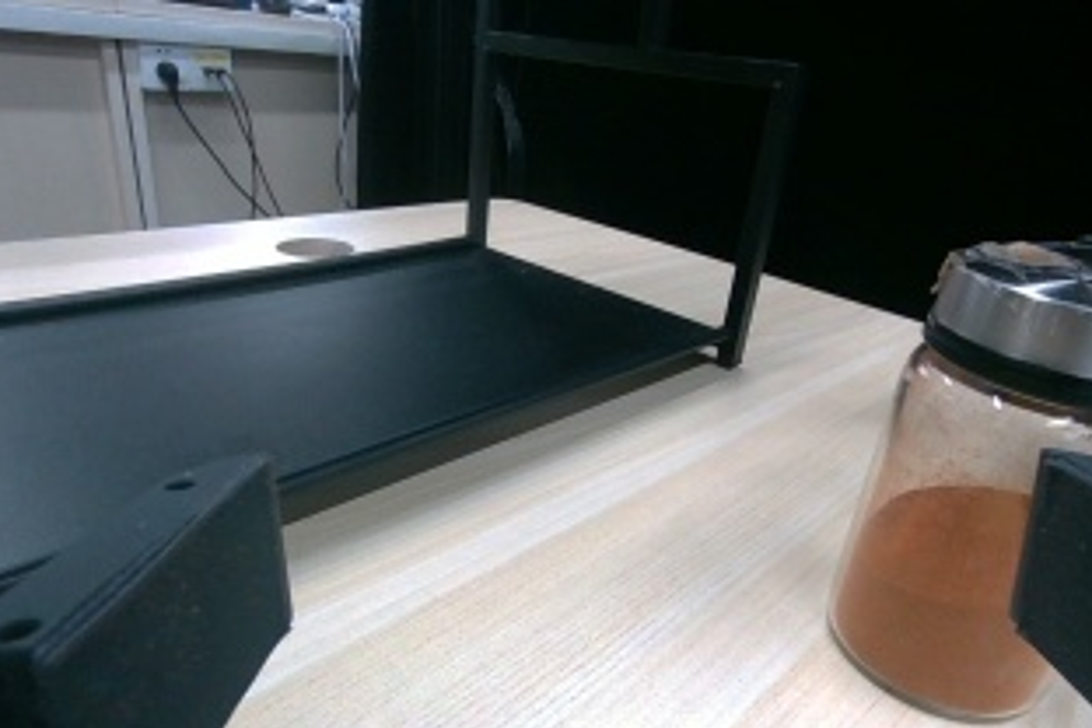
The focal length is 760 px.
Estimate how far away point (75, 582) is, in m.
0.062
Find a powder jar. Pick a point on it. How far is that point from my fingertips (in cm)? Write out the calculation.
Where the fingertips would meet: at (652, 471), depth ~ 11.4 cm
Powder jar: at (1055, 362), depth ~ 15.2 cm
Ahead = object depth - fingertip depth = 15.2 - 11.4 = 3.8 cm
Right of the fingertips ~ 8.4 cm
Down from the fingertips ~ -1.9 cm
Total distance = sqrt(ahead**2 + right**2 + down**2) = sqrt(3.8**2 + 8.4**2 + (-1.9)**2) = 9.4 cm
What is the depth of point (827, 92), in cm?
103.9
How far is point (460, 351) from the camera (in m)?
0.338
